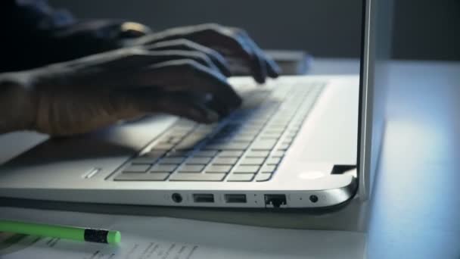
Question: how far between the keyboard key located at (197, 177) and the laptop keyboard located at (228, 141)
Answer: 91 mm.

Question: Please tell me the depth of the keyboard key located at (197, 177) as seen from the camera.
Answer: 605 mm.

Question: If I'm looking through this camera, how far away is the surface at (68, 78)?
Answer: 735 mm.

